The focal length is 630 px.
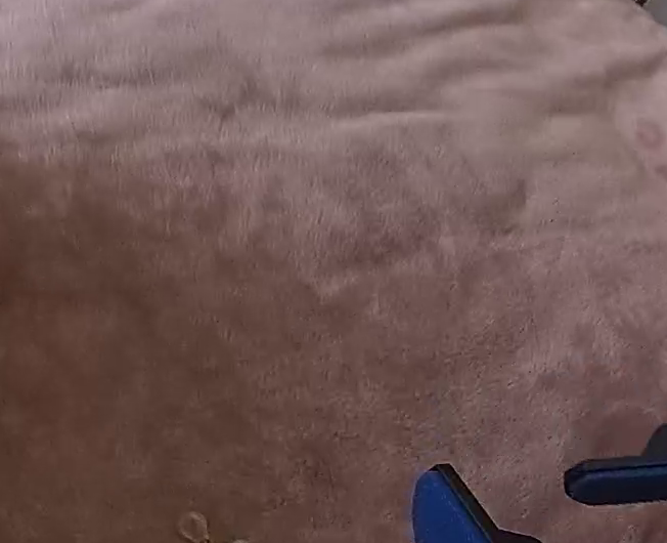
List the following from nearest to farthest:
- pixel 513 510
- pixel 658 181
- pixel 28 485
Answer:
pixel 28 485 → pixel 513 510 → pixel 658 181

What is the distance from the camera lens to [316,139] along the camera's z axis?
0.291 m

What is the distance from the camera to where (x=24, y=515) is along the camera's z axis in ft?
0.500

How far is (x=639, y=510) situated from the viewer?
23.0 centimetres

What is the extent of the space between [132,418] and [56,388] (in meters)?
0.026

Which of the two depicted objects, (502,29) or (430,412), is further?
(502,29)

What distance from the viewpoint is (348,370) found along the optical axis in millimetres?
223

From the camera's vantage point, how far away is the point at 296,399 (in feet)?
0.686

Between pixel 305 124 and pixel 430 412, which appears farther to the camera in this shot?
pixel 305 124

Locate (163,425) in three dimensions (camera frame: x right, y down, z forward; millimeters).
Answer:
(-52, 48, 187)

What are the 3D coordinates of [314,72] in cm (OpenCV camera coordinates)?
(-0.7, -10.6, 32.4)

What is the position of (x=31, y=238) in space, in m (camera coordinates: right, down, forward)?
(-0.106, -0.013, 0.205)

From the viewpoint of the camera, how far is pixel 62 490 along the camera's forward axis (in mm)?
162

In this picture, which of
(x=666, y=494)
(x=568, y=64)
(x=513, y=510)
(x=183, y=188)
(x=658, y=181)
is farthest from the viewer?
(x=568, y=64)

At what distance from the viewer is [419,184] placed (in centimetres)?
29.0

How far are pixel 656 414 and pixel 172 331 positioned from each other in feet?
0.710

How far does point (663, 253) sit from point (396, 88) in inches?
7.00

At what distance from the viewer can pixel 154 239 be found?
224 millimetres

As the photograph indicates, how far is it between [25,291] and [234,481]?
94mm

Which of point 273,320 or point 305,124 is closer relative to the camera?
point 273,320

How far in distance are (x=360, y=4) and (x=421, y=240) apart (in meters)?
0.199

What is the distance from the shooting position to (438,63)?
36.8 cm

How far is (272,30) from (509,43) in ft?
0.599
